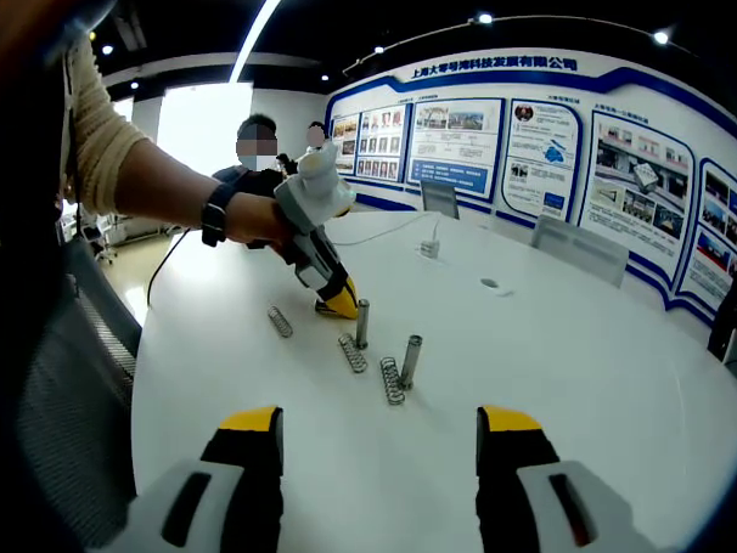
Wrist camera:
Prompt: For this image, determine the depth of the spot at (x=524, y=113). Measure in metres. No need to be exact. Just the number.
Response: 1.56

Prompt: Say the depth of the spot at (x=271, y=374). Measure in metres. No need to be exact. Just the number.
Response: 0.22

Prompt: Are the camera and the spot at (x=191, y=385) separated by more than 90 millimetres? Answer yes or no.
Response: yes

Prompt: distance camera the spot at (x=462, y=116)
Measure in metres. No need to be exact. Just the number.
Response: 2.08

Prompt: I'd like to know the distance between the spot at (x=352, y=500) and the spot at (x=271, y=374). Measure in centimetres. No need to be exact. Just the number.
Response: 14

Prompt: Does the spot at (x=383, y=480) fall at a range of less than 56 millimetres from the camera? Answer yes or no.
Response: no

